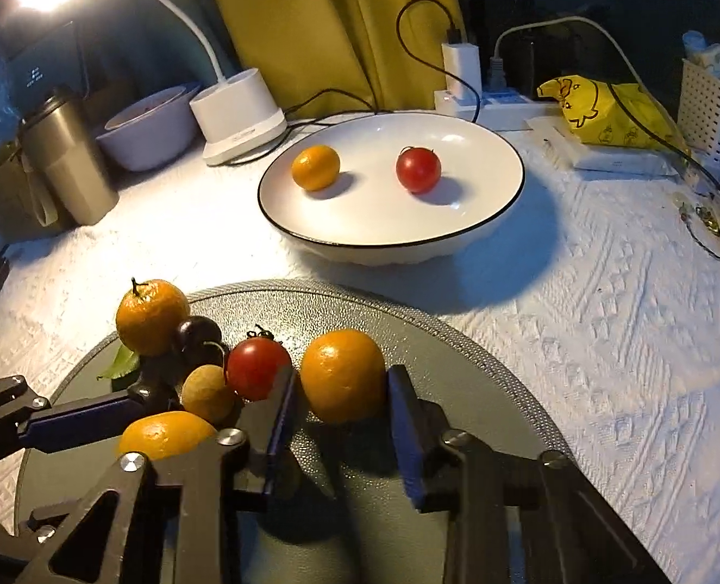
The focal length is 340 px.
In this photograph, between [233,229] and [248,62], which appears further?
[248,62]

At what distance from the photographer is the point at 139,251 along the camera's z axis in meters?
0.241

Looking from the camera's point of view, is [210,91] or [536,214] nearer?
[536,214]

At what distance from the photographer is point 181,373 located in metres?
0.154

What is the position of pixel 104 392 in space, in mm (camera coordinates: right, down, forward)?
(-152, 61, 151)

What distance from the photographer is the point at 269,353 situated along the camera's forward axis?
0.128m

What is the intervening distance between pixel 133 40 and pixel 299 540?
593mm

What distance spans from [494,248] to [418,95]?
24.8cm

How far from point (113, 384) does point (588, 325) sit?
0.262 m

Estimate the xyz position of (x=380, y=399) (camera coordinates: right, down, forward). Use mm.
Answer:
(7, 38, 115)

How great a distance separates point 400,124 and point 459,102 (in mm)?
78

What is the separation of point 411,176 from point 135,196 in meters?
0.320

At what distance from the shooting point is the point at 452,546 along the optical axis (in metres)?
0.050

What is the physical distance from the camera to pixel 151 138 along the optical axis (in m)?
0.307

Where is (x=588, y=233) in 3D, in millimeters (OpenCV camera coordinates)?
(148, -37, 177)

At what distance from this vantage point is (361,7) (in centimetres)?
25.2

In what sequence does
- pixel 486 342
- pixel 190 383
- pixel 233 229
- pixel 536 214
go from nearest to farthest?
1. pixel 190 383
2. pixel 486 342
3. pixel 536 214
4. pixel 233 229

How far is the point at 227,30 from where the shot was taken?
0.285 metres

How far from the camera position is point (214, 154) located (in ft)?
1.033

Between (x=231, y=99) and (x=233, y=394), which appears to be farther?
(x=231, y=99)

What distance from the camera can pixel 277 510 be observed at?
0.107m

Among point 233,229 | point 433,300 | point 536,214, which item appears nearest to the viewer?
point 433,300

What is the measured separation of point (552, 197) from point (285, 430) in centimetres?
22.2
